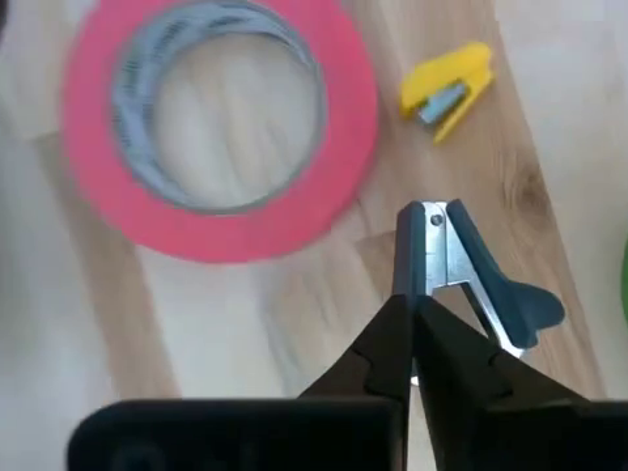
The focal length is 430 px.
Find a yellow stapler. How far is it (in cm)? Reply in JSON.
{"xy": [444, 85], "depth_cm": 16.1}
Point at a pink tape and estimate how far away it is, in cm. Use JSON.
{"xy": [258, 234], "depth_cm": 15.6}
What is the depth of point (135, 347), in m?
0.182
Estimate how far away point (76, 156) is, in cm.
15.7
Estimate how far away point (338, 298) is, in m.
0.179
